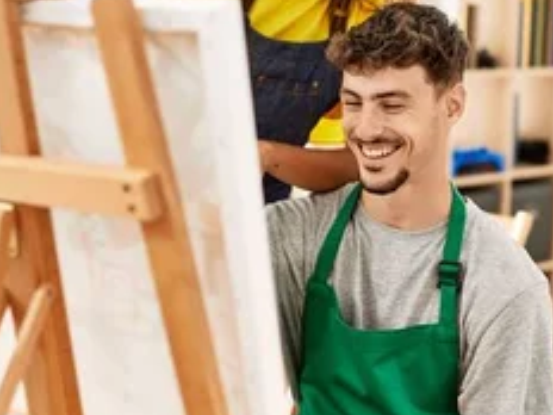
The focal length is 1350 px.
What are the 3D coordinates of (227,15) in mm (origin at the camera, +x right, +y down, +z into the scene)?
(-40, -157, 1097)

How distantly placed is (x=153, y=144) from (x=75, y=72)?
0.12 m

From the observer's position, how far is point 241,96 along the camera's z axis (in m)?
1.12

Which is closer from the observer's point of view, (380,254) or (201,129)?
(201,129)

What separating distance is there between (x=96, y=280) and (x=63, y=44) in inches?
9.1

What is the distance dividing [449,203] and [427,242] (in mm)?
64

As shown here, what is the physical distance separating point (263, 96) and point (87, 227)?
827mm

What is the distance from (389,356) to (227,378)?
52 cm

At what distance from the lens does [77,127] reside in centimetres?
121

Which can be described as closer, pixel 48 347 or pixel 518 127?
pixel 48 347

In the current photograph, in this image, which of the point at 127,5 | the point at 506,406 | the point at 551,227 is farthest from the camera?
the point at 551,227

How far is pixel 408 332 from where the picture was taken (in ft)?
5.65

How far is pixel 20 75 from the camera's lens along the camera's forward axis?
1.21 meters

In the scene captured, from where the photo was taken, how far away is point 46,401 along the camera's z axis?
1295mm

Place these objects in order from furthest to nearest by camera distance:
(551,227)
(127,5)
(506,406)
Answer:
(551,227), (506,406), (127,5)

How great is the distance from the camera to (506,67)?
4.56m

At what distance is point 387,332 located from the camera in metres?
1.73

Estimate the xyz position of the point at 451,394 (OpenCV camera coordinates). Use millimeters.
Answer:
(222, 237, 1723)

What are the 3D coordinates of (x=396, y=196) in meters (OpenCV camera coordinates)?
(0.16, -0.01, 1.78)

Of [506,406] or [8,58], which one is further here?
[506,406]

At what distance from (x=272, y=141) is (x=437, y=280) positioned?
1.19 ft

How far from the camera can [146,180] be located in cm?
112

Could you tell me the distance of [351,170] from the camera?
1.89 meters
